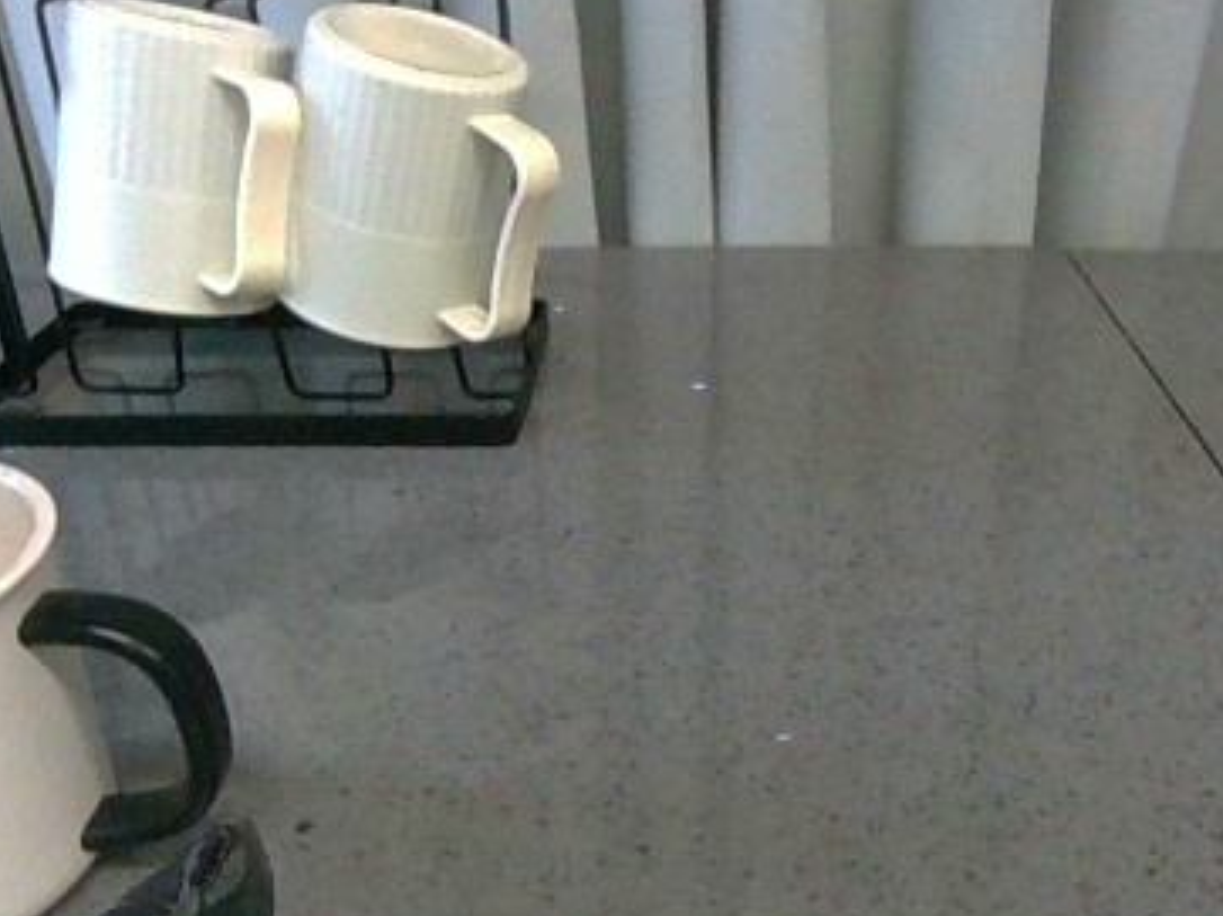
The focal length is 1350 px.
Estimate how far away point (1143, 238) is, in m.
0.755
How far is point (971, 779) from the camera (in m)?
0.349
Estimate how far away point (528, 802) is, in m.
0.343
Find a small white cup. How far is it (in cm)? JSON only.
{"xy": [177, 126], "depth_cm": 45.2}
